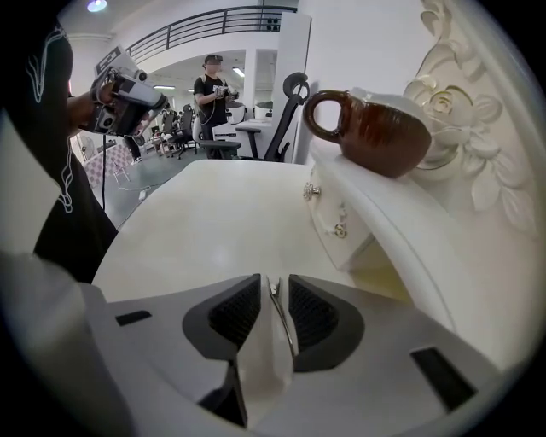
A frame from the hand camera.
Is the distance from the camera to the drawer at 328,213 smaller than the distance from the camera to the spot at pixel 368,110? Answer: no
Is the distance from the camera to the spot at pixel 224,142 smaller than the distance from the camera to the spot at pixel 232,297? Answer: no
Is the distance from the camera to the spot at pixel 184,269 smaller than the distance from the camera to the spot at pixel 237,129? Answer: yes
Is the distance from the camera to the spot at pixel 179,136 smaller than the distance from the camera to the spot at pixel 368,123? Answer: no
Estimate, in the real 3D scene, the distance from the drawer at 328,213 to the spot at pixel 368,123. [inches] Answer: Between the drawer at 328,213 and the spot at pixel 368,123, the distance is 3.8 inches.
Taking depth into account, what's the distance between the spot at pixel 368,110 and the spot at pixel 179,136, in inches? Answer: The distance of the spot at pixel 368,110 from the spot at pixel 179,136 is about 130.6 inches.
